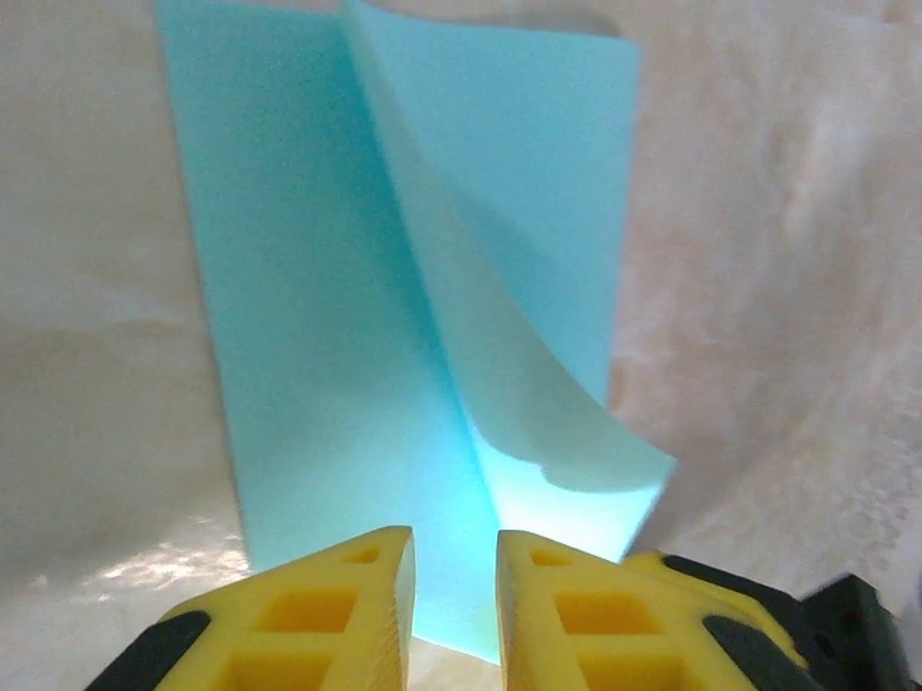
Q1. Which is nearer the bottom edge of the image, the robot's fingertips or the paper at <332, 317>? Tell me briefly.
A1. The robot's fingertips are nearer the bottom of the image than the paper at <332, 317>.

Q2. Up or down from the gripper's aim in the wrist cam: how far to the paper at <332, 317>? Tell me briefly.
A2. Go 32 millimetres up.

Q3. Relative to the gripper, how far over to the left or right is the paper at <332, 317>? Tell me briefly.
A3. Should be 23 millimetres to the left.

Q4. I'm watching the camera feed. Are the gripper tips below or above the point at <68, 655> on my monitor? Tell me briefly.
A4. In the photo, the gripper tips are above the point at <68, 655>.

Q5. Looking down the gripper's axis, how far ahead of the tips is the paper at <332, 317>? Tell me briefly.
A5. 26 millimetres.

